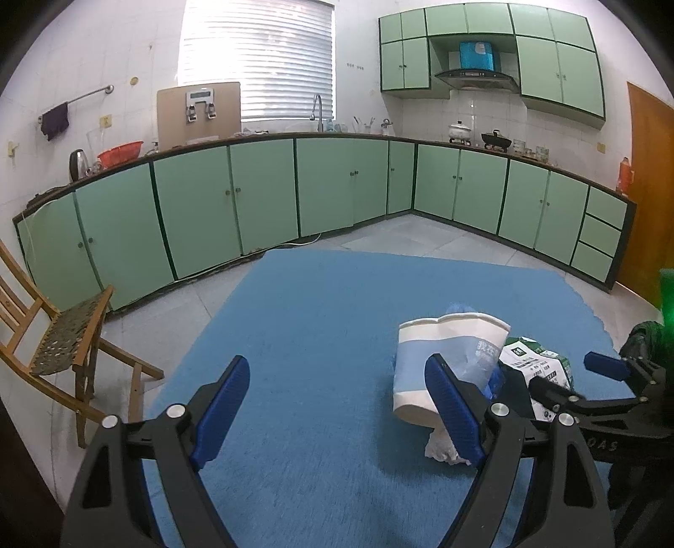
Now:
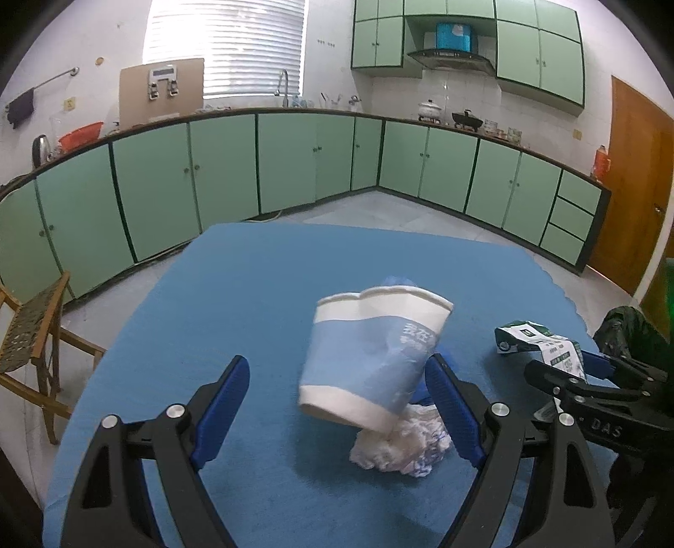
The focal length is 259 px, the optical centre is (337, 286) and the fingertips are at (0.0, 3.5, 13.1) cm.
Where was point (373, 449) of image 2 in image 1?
[447, 443]
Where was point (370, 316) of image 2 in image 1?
[449, 336]
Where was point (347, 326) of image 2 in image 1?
[430, 344]
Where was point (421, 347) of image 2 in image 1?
[489, 359]
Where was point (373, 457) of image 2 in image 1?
[447, 450]
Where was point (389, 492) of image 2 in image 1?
[455, 483]
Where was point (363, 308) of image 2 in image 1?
[442, 330]
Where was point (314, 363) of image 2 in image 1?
[403, 374]
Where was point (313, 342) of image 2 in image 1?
[399, 357]
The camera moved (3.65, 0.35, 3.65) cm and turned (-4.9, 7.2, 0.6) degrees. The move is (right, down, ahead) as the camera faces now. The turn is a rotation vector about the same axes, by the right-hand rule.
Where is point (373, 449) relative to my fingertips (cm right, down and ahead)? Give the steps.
In image 1: (447, 443)
Lens distortion: too large to triangulate
Depth ≈ 11.8 cm
Right of the camera ≈ 1.9 cm
Down from the camera ≈ 8.7 cm
Offset = (right, down, depth) - fingertips = (1.9, 8.7, 11.8) - (0.0, 3.5, 13.1) = (1.9, 5.2, -1.3) cm
Would closing now pinch that exact spot? no
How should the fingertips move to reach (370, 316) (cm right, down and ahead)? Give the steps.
In image 1: (449, 336)
Lens distortion: too large to triangulate
Depth ≈ 13.2 cm
Right of the camera = (x - centre x) × depth / focal length = (370 - 337) × 13.2 / 259 = 1.7 cm
Down from the camera = (y - centre y) × depth / focal length = (316 - 286) × 13.2 / 259 = 1.5 cm
Offset = (right, down, depth) - fingertips = (1.7, 1.5, 13.2) - (0.0, 3.5, 13.1) = (1.7, -2.0, 0.1) cm
Would closing now pinch that exact spot? no
